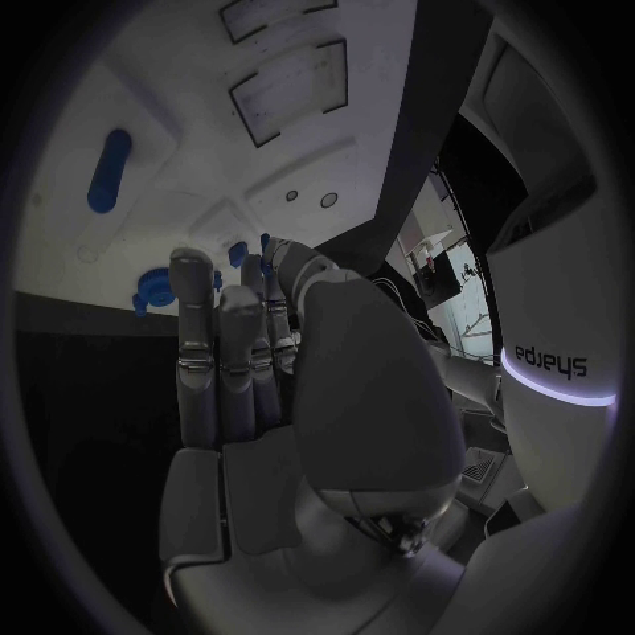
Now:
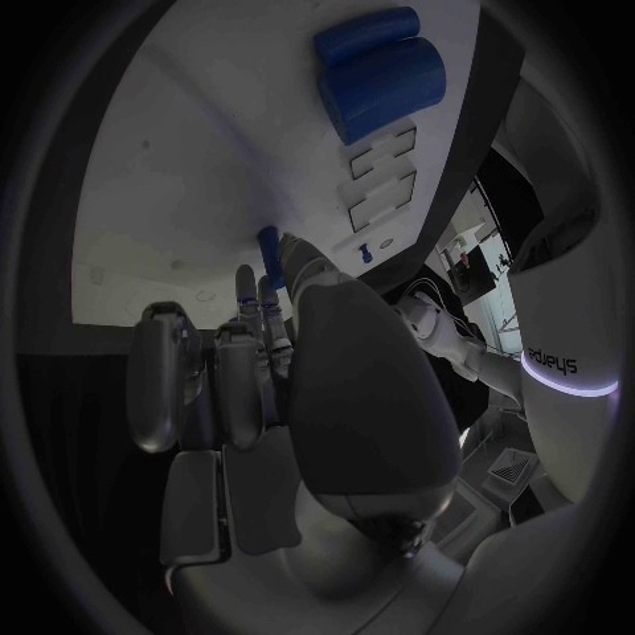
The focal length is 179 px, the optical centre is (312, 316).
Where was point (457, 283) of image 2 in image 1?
[422, 287]
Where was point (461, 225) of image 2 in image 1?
[427, 228]
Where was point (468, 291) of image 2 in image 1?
[433, 295]
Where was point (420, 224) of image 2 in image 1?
[376, 182]
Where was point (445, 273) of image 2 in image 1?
[410, 276]
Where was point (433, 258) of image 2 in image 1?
[398, 259]
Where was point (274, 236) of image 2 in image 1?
[122, 145]
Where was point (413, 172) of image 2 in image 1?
[347, 56]
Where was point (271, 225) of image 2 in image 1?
[126, 135]
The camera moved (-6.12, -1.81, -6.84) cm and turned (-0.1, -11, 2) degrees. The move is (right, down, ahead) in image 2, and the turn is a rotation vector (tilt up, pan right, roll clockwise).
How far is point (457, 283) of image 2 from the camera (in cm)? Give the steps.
Same point in image 1: (422, 287)
Lens distortion: too large to triangulate
Depth ≈ 130.3 cm
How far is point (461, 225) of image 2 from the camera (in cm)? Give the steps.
Same point in image 1: (427, 228)
Lens distortion: too large to triangulate
Depth ≈ 113.0 cm
